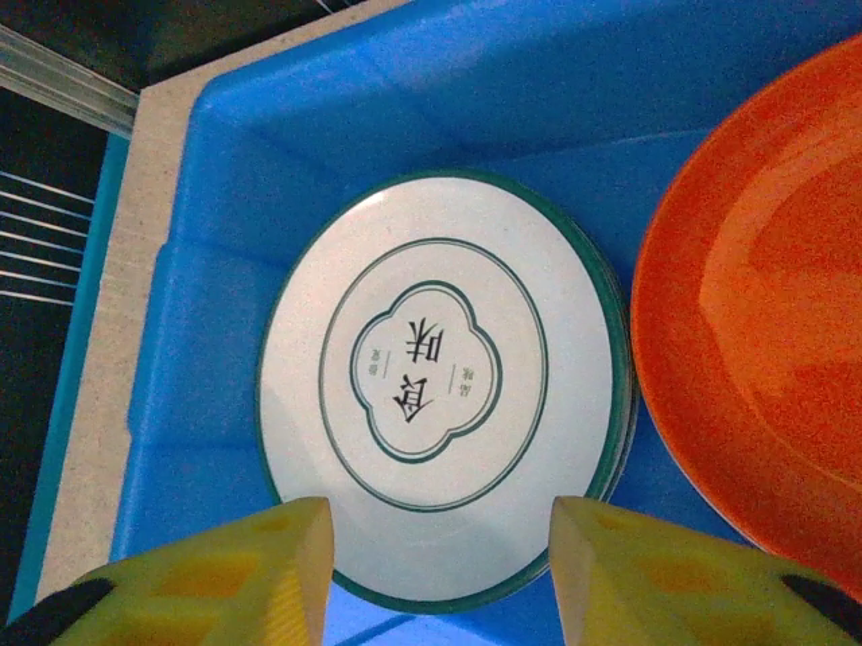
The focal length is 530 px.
Question: Does dragging the orange plate located at 754,323 leftward take it away from the middle of the image?
(A) yes (B) no
Answer: (B)

Question: If the centre marker had to be moved to sit on the orange plate located at 754,323, should the marker go left or right?
(A) right (B) left
Answer: (A)

